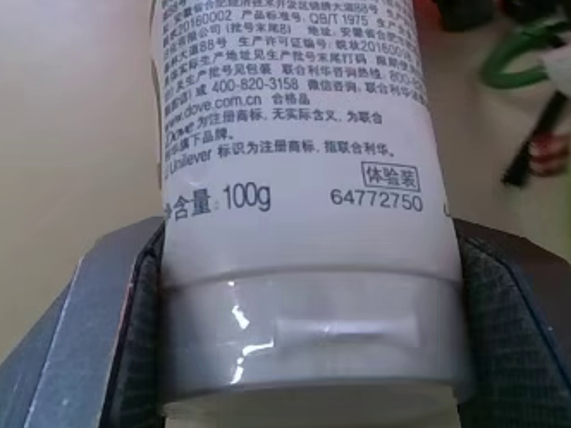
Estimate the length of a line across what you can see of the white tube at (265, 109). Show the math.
Physical size: about 3.6 cm
Endpoints: (163, 114), (426, 102)
Size in pixels = sqrt((426 - 163)^2 + (114 - 102)^2) = 263 px
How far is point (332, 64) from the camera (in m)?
0.089
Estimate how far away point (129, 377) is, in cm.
6.5
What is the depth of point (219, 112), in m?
0.086
